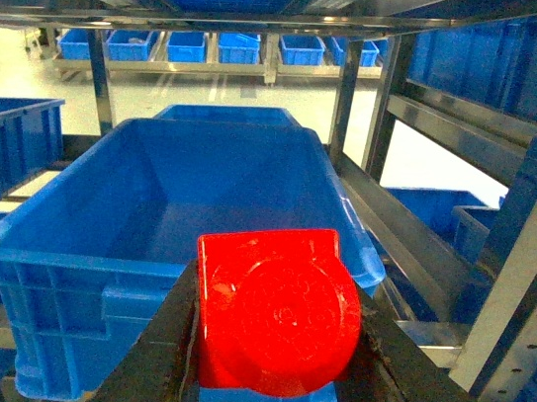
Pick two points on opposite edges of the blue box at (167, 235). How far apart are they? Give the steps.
Physical size ≈ 37.6 cm
Edge pixels: (2, 295), (335, 176)
Size in the image = √((335 - 2)² + (295 - 176)²) = 354 px
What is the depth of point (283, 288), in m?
0.072
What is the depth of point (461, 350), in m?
0.446
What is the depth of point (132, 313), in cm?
29.9
